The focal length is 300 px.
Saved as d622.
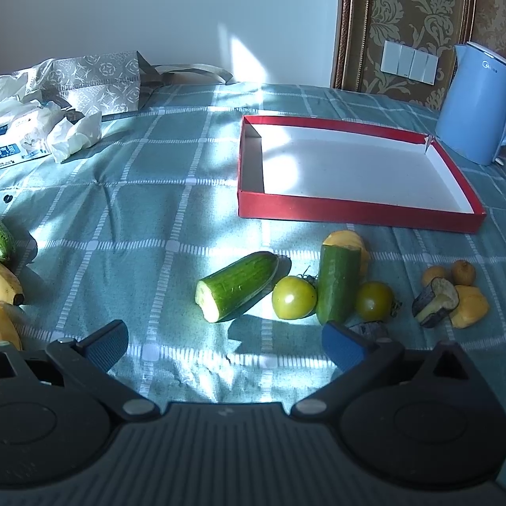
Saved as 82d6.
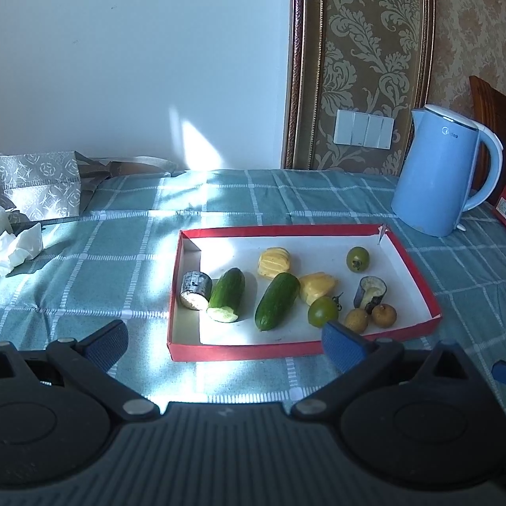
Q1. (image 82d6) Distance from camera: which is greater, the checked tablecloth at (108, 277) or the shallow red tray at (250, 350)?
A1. The checked tablecloth is further away.

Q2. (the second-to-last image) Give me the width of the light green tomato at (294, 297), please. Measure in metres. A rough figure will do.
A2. Roughly 0.03 metres.

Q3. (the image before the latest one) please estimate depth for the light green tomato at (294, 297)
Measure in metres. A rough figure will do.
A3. Maybe 0.21 metres.

